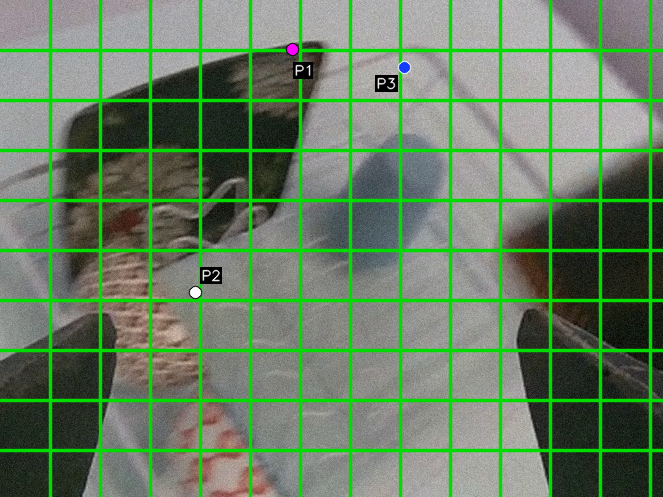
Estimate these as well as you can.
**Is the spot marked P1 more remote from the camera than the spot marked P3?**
no

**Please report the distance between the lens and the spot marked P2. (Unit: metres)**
0.56

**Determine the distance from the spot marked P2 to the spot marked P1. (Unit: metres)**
0.21

